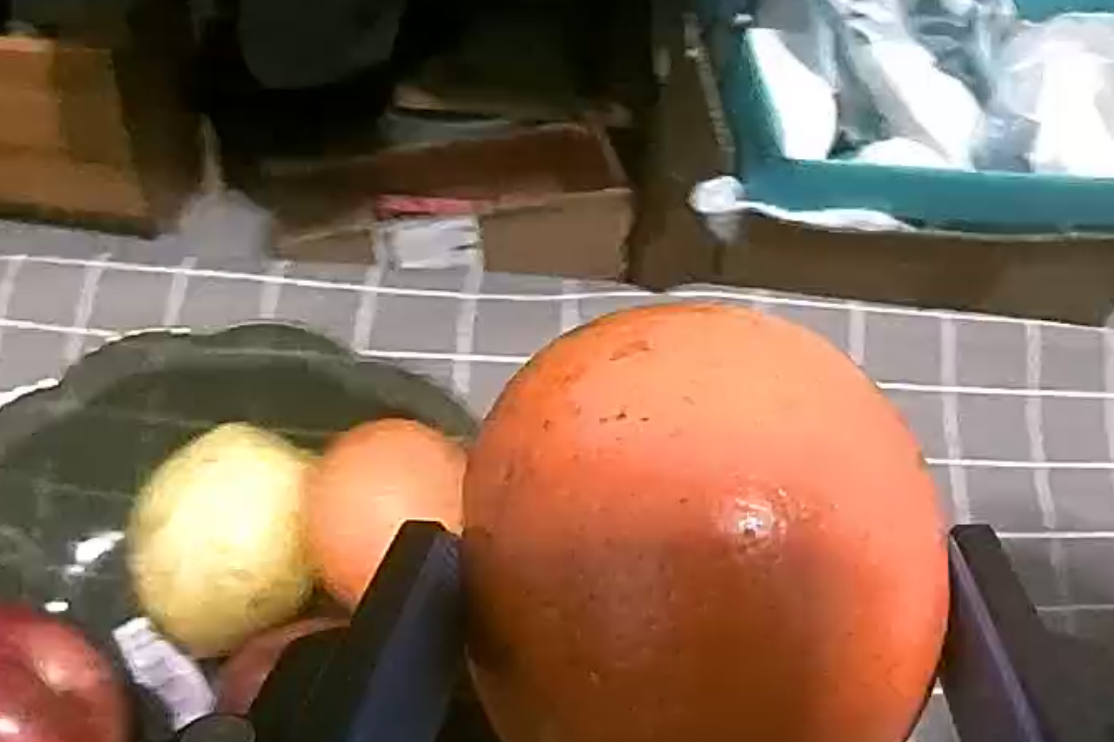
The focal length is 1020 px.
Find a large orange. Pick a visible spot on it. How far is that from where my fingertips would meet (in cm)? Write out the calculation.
Where the fingertips would meet: at (686, 542), depth ≈ 13.1 cm
Large orange: at (699, 517), depth ≈ 9.3 cm
Forward = object depth - fingertip depth = 9.3 - 13.1 = -3.8 cm
Right of the fingertips ≈ 0.1 cm
Down from the fingertips ≈ -1.2 cm
Total distance = √(forward² + right² + down²) = √((-3.8)² + 0.1² + (-1.2)²) = 4.0 cm
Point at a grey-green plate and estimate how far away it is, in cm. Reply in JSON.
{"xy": [27, 508], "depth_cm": 31.9}
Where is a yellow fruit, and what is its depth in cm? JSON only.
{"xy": [211, 538], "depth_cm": 27.5}
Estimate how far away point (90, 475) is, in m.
0.333
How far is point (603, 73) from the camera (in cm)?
93.2
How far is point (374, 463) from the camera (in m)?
0.283
